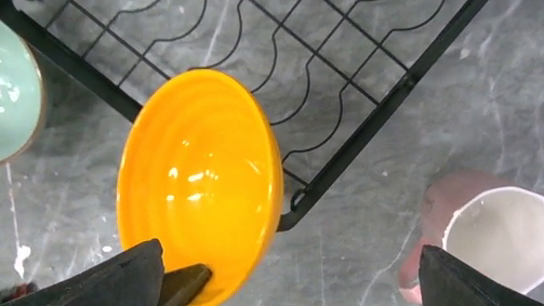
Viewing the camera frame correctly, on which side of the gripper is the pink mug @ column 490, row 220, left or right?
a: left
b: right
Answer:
b
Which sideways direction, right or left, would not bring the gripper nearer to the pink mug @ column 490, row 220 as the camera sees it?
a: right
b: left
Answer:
b
